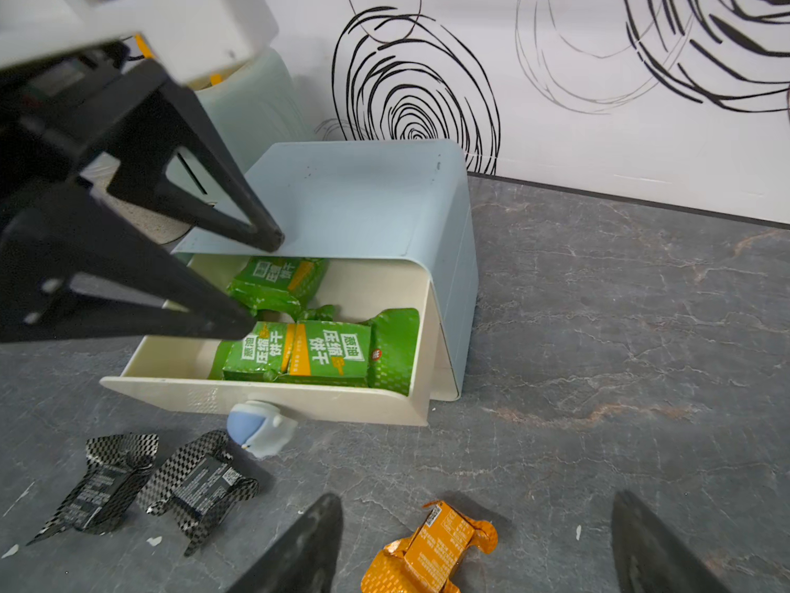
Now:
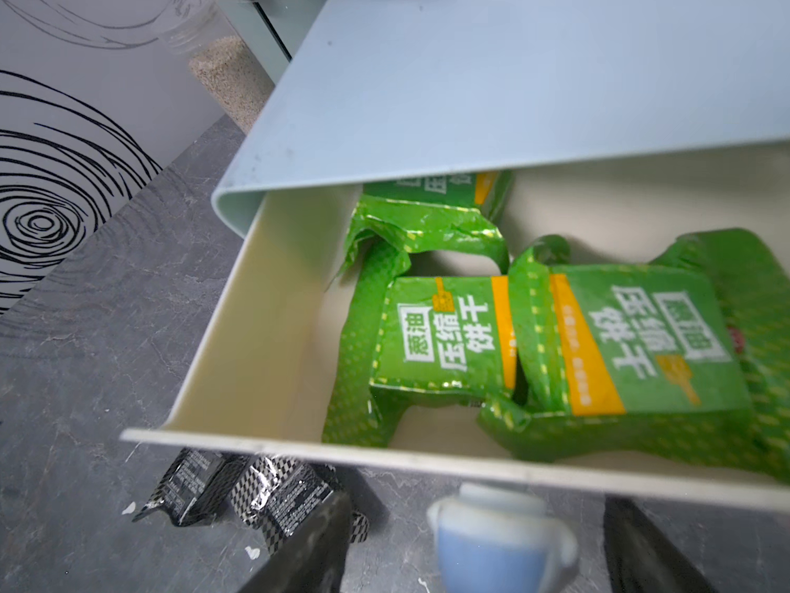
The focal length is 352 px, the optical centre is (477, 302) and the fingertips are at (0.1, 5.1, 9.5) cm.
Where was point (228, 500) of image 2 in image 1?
[128, 510]
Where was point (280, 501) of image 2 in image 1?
[186, 486]
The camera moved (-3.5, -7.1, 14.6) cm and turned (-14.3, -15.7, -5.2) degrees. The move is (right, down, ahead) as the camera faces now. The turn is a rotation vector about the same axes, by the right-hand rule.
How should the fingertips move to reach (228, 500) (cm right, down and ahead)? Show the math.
Match in image 1: (128, 510)
Lens distortion: small
Without the rotation = (128, 510) rotated by (14.3, 15.7, 5.2) degrees = (292, 359)
Parallax in y = 359 − 500 = -141 px
Pixels from centre = 359 − 302 = 57 px
Depth = (focal length × move down − pixels from centre × move ahead) ÷ parallax = (352 × (-7.1) − 57 × 14.6) ÷ (-141) = (-2499.2 − 832.2) ÷ (-141) = -3331.4 ÷ (-141) = 23.6 cm
Right of the camera ≈ -16.7 cm
Down from the camera ≈ 12.4 cm
From the fingertips = (right, down, depth) − fingertips = (-16.7, 12.4, 23.6) − (0.1, 5.1, 9.5) = (-16.8, 7.3, 14.1) cm
Would closing now pinch that exact spot? no
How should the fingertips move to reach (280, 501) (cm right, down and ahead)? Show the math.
Match in image 1: (186, 486)
Lens distortion: small
Without the rotation = (186, 486) rotated by (14.3, 15.7, 5.2) degrees = (327, 349)
Parallax in y = 349 − 501 = -152 px
Pixels from centre = 349 − 302 = 47 px
Depth = (focal length × move down − pixels from centre × move ahead) ÷ parallax = (352 × (-7.1) − 47 × 14.6) ÷ (-152) = (-2499.2 − 686.2) ÷ (-152) = -3185.4 ÷ (-152) = 21.0 cm
Right of the camera ≈ -11.8 cm
Down from the camera ≈ 11.0 cm
From the fingertips = (right, down, depth) − fingertips = (-11.8, 11.0, 21.0) − (0.1, 5.1, 9.5) = (-11.9, 5.9, 11.5) cm
Would closing now pinch that exact spot? no
